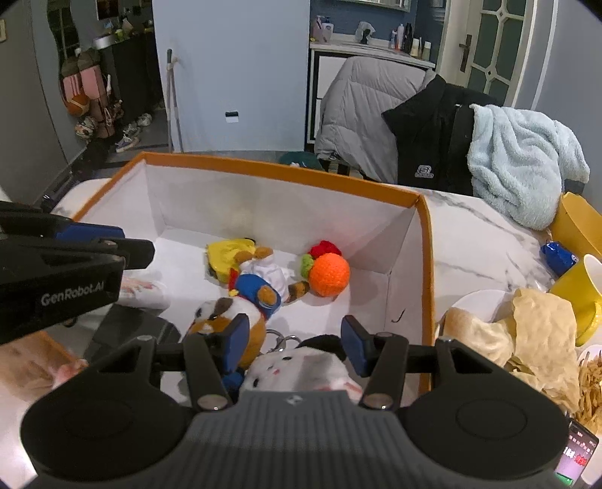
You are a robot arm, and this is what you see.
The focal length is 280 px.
What distance separates the spot at column 405, row 244 from the spot at column 258, row 80?
a) 2.947m
b) 1.592m
Answer: b) 1.592m
Find the distance between the spot at column 193, row 36 and the camera.
a) 0.312m
b) 0.758m
c) 1.182m
d) 0.487m
Answer: c) 1.182m
how far between the spot at column 90, row 148 and the spot at column 259, row 16
a) 0.899m
b) 1.875m
c) 1.298m
Answer: b) 1.875m
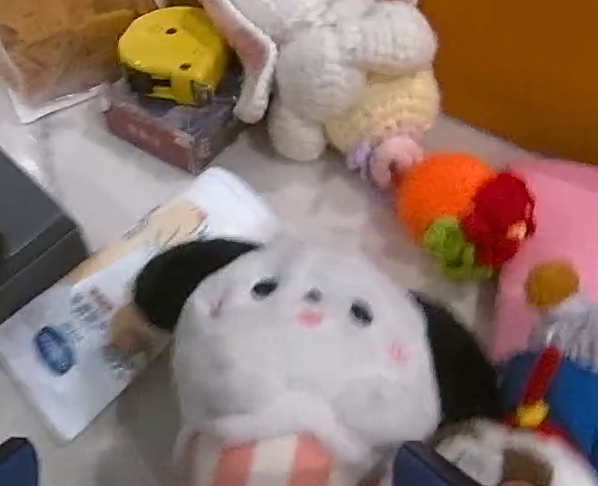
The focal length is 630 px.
What distance separates the spot at column 368, row 206 from the spot at column 500, row 358?
a) 0.091m
b) 0.151m
c) 0.250m
Answer: a) 0.091m
Find the distance between the spot at column 500, row 358 and the camera.
a) 0.048m
b) 0.221m
c) 0.022m
d) 0.103m
Answer: b) 0.221m
how far between the spot at column 114, row 62 and the spot at column 448, row 200
a) 0.181m
b) 0.086m
Answer: a) 0.181m
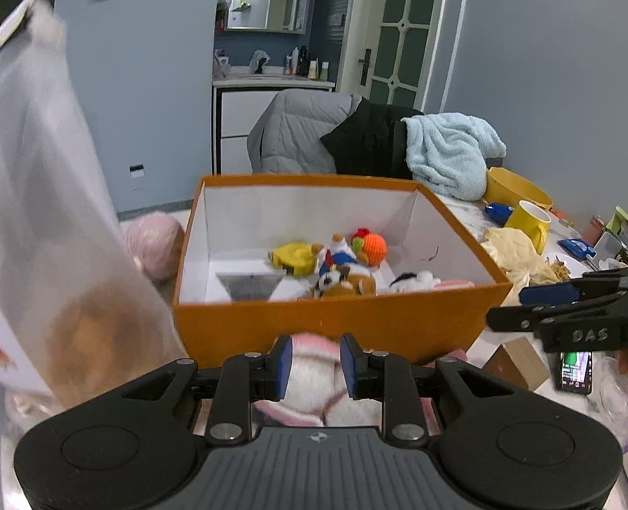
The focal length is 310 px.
What distance separates the spot at column 126, row 145 from the spot at column 182, row 333?
a) 1.706m
b) 5.618m
c) 3.776m
d) 2.539m
Answer: a) 1.706m
Find the distance between the spot at column 249, row 38 and the camera.
a) 1.115m
b) 0.690m
c) 1.801m
Answer: c) 1.801m
how far between the spot at column 318, row 139 and the spot at column 249, row 38
a) 1.598m
b) 6.862m
c) 3.311m
Answer: a) 1.598m
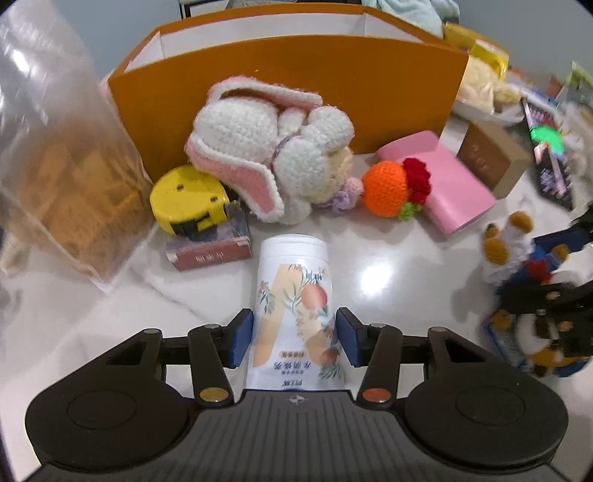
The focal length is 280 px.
What distance separates the spot at column 367, row 227 from the spot at column 245, row 87?
a) 0.330m
b) 0.209m
c) 0.084m
d) 0.132m
Answer: d) 0.132m
Find the distance between the spot at column 367, row 227 and the camera.
a) 0.588m
b) 0.206m
c) 0.348m
Answer: b) 0.206m
how far between the spot at column 245, row 22 and the spot at column 109, row 161
a) 0.026m
b) 0.126m
c) 0.058m
d) 0.275m
Answer: d) 0.275m
